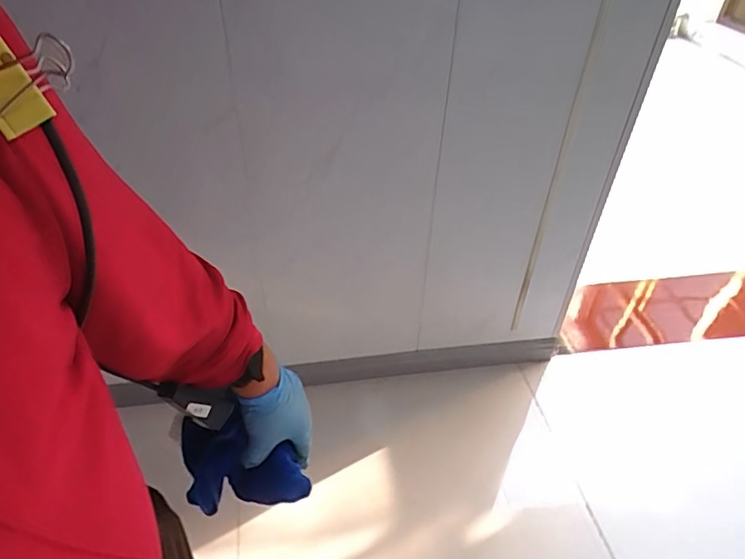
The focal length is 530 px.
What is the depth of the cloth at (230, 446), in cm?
58.4
